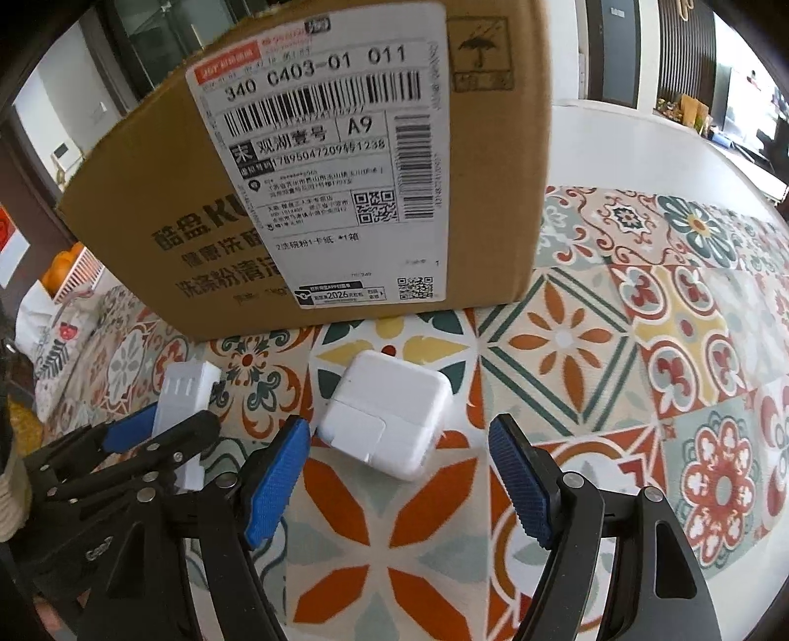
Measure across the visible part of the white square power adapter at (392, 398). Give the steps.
Physical span ≈ 4.3 cm
Endpoints: (363, 462), (410, 362)
Span in pixels = √((410 − 363)² + (462 − 362)²) = 110 px
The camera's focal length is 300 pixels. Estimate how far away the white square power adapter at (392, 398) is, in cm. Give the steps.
Depth = focal length × physical span / span in pixels = 300 × 4.3 / 110 = 11.7 cm
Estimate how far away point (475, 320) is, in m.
0.156
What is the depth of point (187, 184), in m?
0.082
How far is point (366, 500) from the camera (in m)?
0.122
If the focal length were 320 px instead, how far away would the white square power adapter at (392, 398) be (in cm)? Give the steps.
Depth = focal length × physical span / span in pixels = 320 × 4.3 / 110 = 12.5 cm
